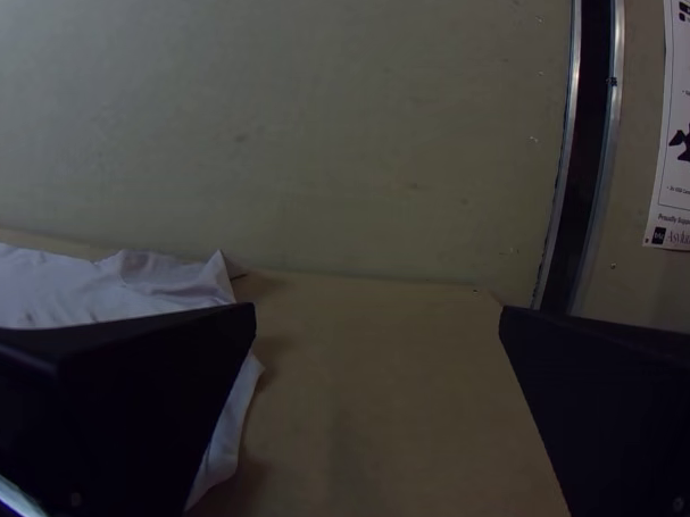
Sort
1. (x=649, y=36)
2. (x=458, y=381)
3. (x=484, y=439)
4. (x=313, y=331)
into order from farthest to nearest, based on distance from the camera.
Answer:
1. (x=649, y=36)
2. (x=313, y=331)
3. (x=458, y=381)
4. (x=484, y=439)

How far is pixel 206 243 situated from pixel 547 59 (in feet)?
1.98

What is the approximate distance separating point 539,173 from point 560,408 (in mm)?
562

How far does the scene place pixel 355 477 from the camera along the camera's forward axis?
227 millimetres

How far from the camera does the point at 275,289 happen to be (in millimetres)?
502

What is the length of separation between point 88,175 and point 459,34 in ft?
2.08

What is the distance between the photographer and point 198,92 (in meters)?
0.51

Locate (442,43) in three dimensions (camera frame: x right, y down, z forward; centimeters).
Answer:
(13.8, -30.9, 49.0)

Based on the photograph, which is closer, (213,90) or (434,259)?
(213,90)

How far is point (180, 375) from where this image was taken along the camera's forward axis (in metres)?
0.07

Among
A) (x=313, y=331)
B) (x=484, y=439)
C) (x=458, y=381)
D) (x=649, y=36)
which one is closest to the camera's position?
(x=484, y=439)

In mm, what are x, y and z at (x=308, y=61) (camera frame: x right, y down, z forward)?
(-56, -274, 499)

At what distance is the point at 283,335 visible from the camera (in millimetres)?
396

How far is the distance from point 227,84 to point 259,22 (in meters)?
0.10

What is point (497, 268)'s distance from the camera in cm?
59.1

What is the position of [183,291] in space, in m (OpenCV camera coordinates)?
(-0.182, 0.040, 0.414)

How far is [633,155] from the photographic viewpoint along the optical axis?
1.707 ft

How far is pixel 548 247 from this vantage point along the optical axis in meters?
0.58

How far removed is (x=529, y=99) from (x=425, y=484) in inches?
21.16

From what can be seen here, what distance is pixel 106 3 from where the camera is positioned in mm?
456

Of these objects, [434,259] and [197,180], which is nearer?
[197,180]

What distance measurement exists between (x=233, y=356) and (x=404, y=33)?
531 millimetres

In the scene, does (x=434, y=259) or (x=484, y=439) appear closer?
(x=484, y=439)
